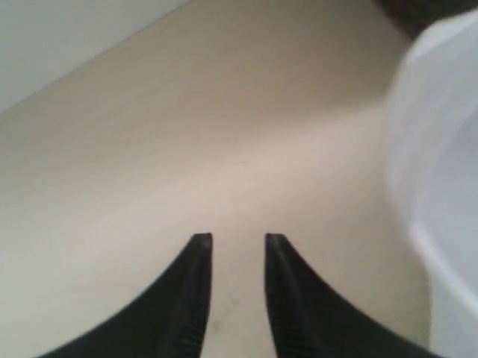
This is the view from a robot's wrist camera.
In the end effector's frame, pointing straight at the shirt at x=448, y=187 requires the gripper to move down.
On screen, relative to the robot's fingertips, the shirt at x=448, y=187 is higher.
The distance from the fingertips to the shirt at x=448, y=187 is 6.9 in.
